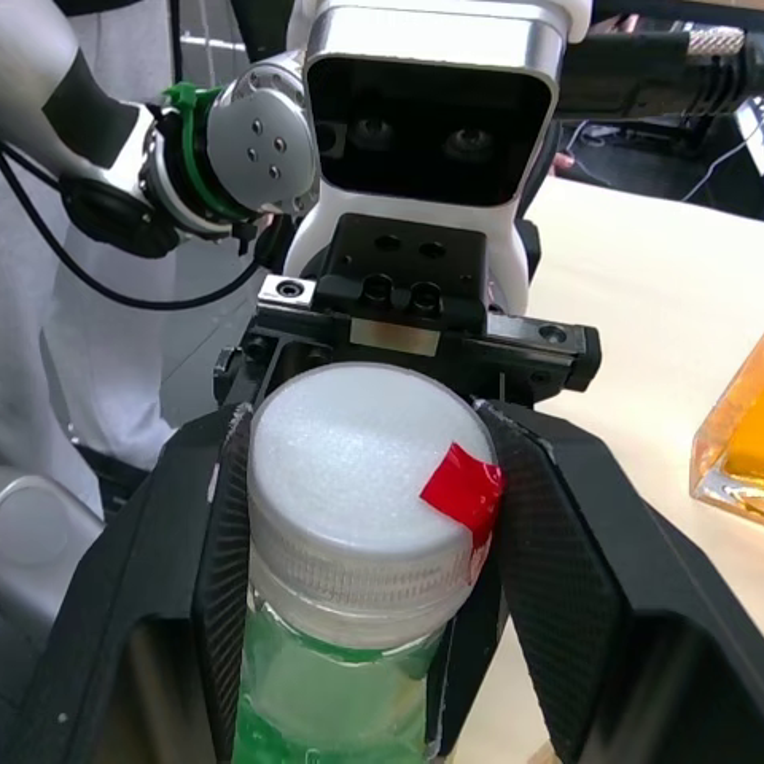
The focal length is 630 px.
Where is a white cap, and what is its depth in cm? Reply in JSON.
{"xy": [358, 561], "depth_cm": 8.1}
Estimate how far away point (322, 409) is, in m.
0.10
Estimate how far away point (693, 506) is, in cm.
32.8
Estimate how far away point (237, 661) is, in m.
0.07
